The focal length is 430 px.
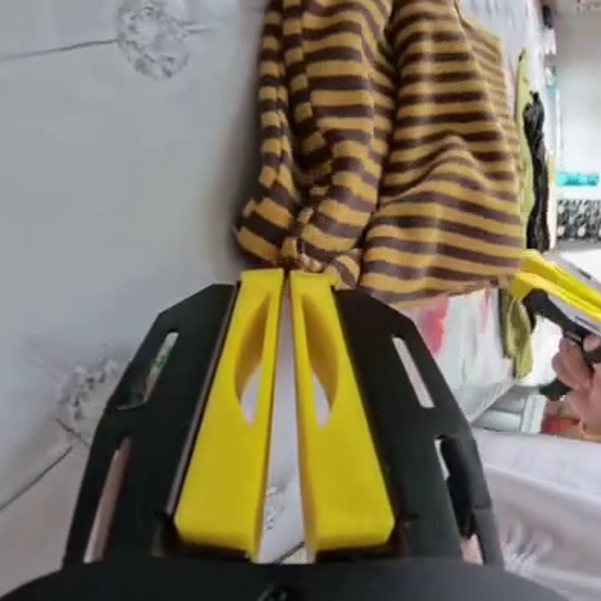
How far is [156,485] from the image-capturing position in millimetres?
67

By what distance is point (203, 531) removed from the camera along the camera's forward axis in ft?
0.203

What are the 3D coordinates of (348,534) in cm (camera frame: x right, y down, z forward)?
(0.8, 3.7, 6.3)

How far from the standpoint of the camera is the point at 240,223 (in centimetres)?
16.3

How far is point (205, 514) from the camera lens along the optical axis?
0.064 meters

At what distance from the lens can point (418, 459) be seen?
73mm

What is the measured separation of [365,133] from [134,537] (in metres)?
0.167

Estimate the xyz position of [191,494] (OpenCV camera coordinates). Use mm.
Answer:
(-18, 33, 66)

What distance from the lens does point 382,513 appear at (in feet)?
0.214

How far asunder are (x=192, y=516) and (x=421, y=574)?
3.6 cm

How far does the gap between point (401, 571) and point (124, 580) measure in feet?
0.126

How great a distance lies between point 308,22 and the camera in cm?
16.9

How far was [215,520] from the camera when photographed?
0.063 metres

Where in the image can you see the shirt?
(389, 124)
